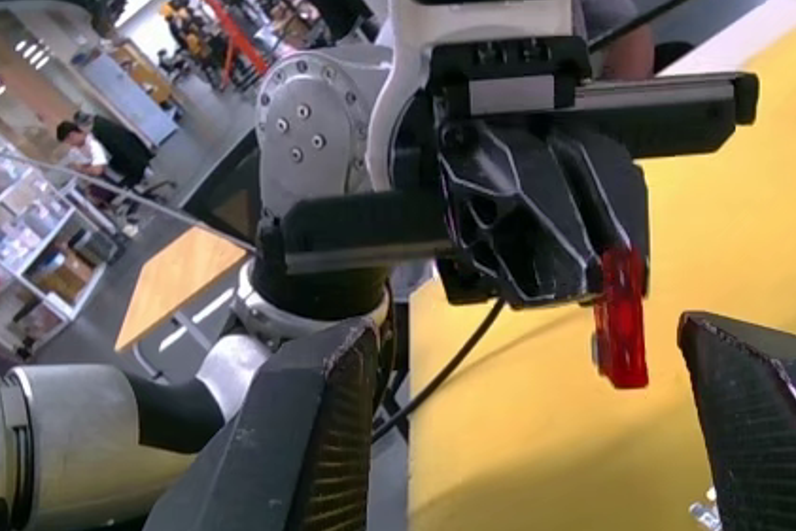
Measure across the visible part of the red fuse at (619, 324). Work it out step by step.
True size ≈ 1.9 cm
Edge pixels: (617, 250), (622, 388)
Size in pixels = √((622 − 617)² + (388 − 250)²) = 138 px
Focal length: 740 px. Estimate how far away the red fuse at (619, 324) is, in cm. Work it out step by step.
Distance from the camera = focal length × true size ÷ size in pixels = 740 × 1.9 ÷ 138 = 10.2 cm
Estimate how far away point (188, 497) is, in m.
0.064
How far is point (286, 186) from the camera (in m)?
0.272
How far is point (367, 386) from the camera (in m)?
0.093
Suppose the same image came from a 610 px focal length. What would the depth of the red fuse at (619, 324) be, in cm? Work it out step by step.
Distance from the camera = focal length × true size ÷ size in pixels = 610 × 1.9 ÷ 138 = 8.4 cm
